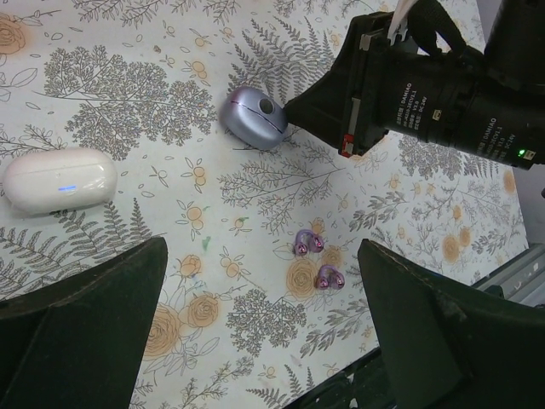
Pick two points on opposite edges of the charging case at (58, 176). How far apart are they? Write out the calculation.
Real span ≈ 4.0 cm
Opposite edges: (54, 150), (64, 209)
Apparent span = sqrt((64 - 54)^2 + (209 - 150)^2) = 60 px
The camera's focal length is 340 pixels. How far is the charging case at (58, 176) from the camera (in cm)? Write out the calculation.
Distance from the camera = focal length * real span / apparent span = 340 * 4.0 / 60 = 22.7 cm
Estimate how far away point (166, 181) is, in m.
0.276
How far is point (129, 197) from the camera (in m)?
0.260
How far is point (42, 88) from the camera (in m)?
0.237
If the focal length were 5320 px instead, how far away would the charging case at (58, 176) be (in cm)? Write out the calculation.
Distance from the camera = focal length * real span / apparent span = 5320 * 4.0 / 60 = 354.7 cm
